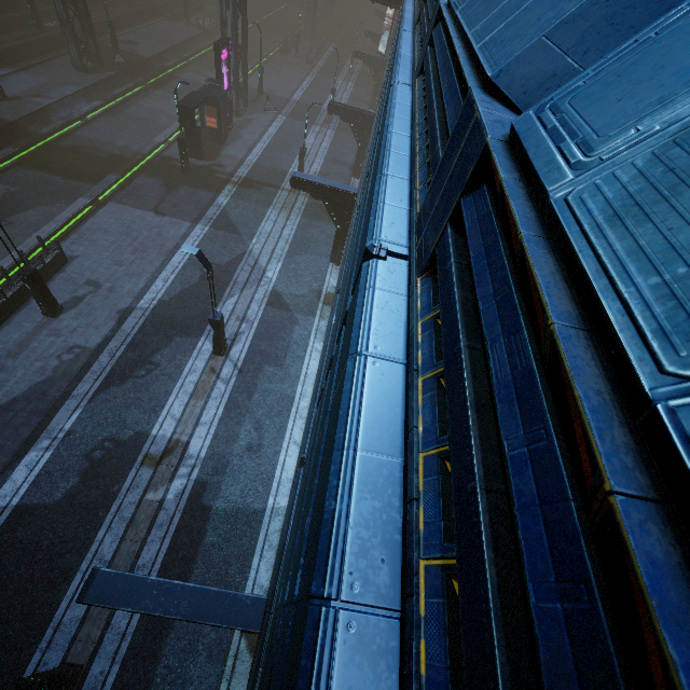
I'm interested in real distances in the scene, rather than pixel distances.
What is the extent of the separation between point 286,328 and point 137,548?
35.2 feet

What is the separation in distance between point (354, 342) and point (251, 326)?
15700mm

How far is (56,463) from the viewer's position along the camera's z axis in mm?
12109

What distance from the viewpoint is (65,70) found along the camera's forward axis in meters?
30.7

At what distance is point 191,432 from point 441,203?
45.3 ft

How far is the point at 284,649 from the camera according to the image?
2250 mm

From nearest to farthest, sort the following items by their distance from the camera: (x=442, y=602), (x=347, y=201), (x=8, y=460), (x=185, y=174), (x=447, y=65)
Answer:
(x=442, y=602)
(x=447, y=65)
(x=8, y=460)
(x=347, y=201)
(x=185, y=174)

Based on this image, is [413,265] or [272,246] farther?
[272,246]

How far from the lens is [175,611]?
669 cm

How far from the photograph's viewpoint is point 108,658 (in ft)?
31.2

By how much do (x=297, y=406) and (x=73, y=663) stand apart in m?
9.85

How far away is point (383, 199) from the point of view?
4.02 meters

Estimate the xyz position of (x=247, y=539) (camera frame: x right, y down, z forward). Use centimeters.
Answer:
(-337, 671, 1190)

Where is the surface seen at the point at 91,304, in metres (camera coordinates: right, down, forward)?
(-12.05, -1.92, 16.38)

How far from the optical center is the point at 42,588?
398 inches

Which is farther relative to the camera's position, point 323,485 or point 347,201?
point 347,201

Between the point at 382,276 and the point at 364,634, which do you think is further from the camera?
the point at 382,276

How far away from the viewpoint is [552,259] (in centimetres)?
128

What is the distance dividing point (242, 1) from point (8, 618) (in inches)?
1532

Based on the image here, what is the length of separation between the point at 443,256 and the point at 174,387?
587 inches

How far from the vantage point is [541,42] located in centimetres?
234

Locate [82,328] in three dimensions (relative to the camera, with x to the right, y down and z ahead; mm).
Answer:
(-11812, -752, 15523)

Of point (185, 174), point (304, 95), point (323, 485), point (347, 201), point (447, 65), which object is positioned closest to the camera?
point (323, 485)
